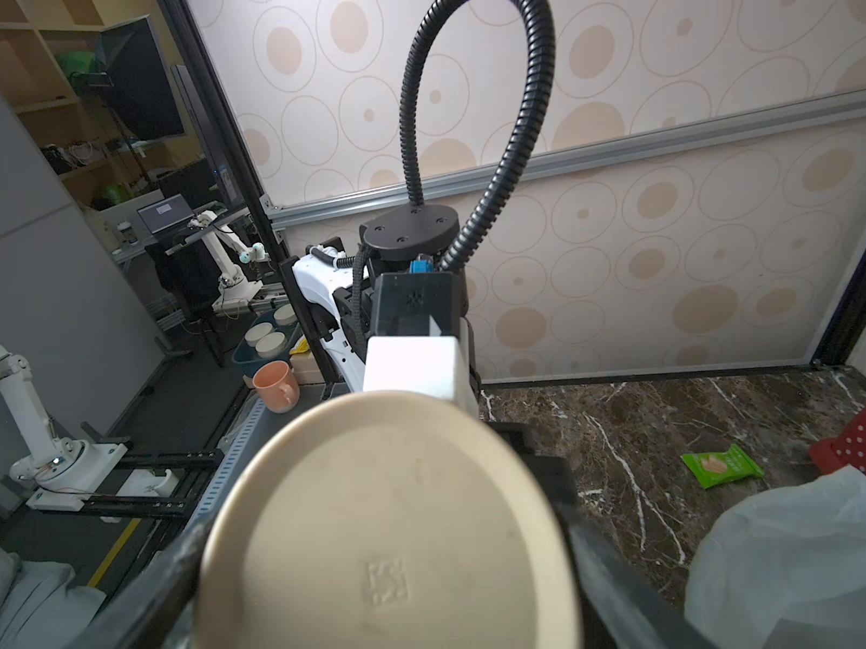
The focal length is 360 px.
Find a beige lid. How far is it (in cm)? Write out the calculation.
Location: (387, 535)
Opposite edges: (216, 520), (556, 520)
Apparent size = 556 − 216 = 340 px
True size ≈ 6.9 cm
Depth = focal length × true size ÷ apparent size = 360 × 6.9 ÷ 340 = 7.3 cm
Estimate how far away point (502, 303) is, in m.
0.761
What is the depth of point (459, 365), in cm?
11.7
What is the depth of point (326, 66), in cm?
57.2
